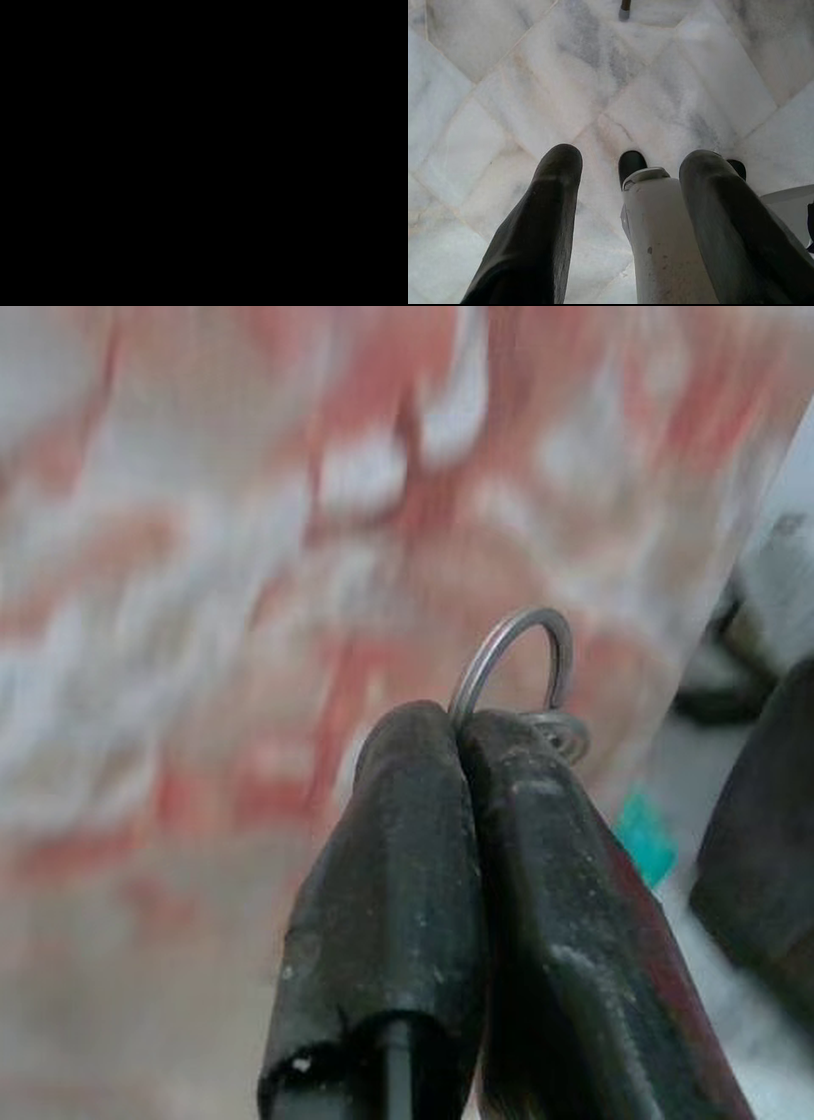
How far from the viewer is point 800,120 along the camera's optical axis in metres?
0.592

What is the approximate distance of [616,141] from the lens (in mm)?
610

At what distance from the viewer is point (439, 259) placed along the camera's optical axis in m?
0.642

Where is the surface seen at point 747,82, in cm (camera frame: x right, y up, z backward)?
(31.3, 15.3, -59.5)

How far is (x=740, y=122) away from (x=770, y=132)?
0.247ft

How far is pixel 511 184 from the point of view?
0.623 metres

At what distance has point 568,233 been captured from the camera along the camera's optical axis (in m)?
0.079

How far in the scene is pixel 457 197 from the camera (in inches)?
24.81

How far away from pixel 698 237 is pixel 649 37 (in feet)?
1.932

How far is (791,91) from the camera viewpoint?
1.937 ft

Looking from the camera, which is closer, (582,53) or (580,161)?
(580,161)

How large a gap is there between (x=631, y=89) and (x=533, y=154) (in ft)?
0.927

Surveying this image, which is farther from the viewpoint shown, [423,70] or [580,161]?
[423,70]

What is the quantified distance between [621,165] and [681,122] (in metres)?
0.173

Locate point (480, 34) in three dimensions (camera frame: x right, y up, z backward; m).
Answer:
(-0.321, 0.273, -0.610)

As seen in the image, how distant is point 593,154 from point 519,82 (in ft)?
0.813

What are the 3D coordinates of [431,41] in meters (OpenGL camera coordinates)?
(-0.446, 0.260, -0.618)

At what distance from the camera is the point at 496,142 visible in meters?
0.620

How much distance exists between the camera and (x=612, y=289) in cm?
62.5

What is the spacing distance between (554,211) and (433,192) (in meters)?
0.725
